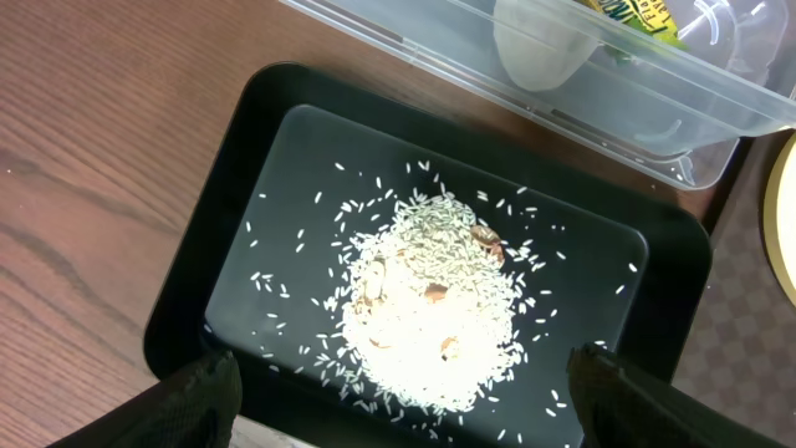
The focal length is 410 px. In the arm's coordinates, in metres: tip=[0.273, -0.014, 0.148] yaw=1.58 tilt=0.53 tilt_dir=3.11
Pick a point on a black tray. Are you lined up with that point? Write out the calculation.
Black tray: at (314, 123)
Where the gripper would land: (392, 298)
Error right in the picture ≈ -0.051 m
Error up in the picture ≈ 0.108 m
Picture right, in the arm's axes = (cos(yaw), sin(yaw)) = (cos(1.58), sin(1.58)) = (-0.009, 1.000)
Picture up, in the arm's axes = (-sin(yaw), cos(yaw)) = (-1.000, -0.009)
Move = error right · picture right + error up · picture up = -0.051 · (-0.009, 1.000) + 0.108 · (-1.000, -0.009) = (-0.108, -0.052) m
Goal = tip + move = (0.273, -0.014) + (-0.108, -0.052) = (0.165, -0.066) m
Length of the move = √((-0.108)² + (-0.052)²) = 0.120 m
Lined up (within 0.02 m)? 0.120 ≥ 0.02, so no
